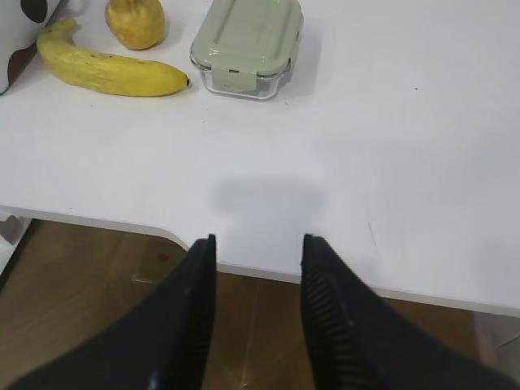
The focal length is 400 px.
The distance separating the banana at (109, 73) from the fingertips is 36 cm.
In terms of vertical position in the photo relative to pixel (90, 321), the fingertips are further up.
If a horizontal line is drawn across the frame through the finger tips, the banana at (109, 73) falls above it.
